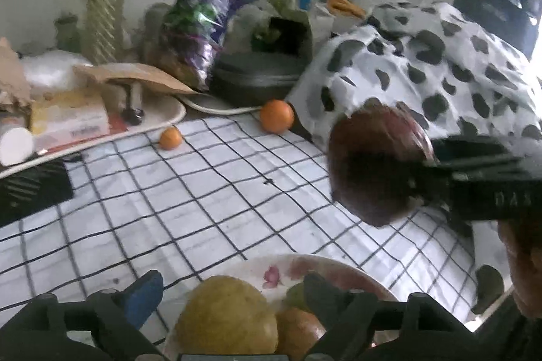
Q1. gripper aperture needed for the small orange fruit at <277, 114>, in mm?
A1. 52 mm

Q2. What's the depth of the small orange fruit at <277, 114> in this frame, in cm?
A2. 40.8 cm

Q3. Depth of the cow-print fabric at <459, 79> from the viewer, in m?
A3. 0.440 m

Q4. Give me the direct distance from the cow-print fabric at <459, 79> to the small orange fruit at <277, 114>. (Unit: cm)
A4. 46.4 cm

